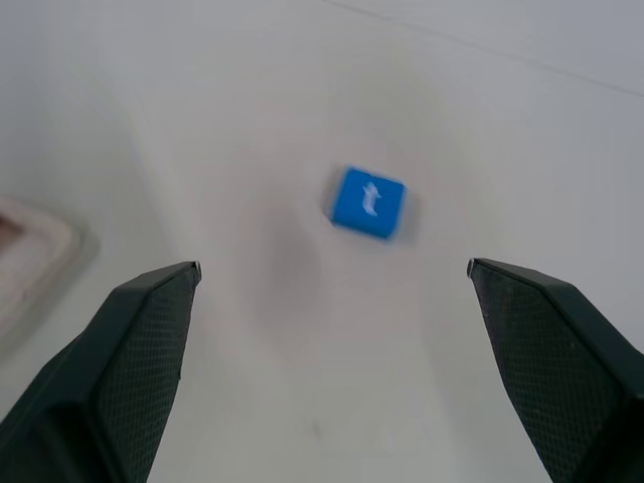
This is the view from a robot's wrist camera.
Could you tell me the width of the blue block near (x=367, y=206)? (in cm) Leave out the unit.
3.1

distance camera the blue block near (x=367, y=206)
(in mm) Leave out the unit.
196

